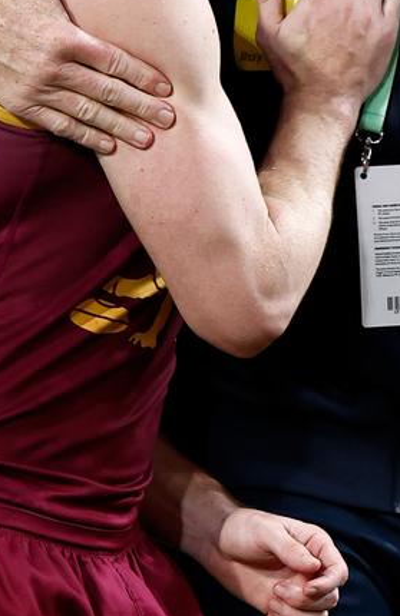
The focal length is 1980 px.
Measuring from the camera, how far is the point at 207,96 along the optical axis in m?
2.34

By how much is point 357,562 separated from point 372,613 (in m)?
0.08

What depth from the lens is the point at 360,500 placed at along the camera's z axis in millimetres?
2837

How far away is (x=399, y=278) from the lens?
277 centimetres

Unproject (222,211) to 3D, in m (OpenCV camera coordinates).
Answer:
(0.03, -0.11, 2.32)

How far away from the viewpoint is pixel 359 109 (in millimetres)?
2696

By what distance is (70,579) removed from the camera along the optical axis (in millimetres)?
2466

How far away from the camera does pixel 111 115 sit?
2286 mm

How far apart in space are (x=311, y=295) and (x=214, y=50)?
1.87 feet

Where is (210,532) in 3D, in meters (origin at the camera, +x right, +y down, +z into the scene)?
(0.01, 0.31, 2.79)

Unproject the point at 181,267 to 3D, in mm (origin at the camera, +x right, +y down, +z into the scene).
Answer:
(-22, -48, 2340)

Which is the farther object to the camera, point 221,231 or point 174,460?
point 174,460

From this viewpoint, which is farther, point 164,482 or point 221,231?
point 164,482

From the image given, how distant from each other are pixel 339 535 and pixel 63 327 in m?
0.64

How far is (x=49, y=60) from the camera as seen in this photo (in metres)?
2.28

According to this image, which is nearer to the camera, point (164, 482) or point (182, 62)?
point (182, 62)

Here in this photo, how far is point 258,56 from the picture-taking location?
9.08 ft

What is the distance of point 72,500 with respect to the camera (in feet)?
8.15

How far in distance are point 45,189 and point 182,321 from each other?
1.41 feet

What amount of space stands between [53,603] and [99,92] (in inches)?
24.8

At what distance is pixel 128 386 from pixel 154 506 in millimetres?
409
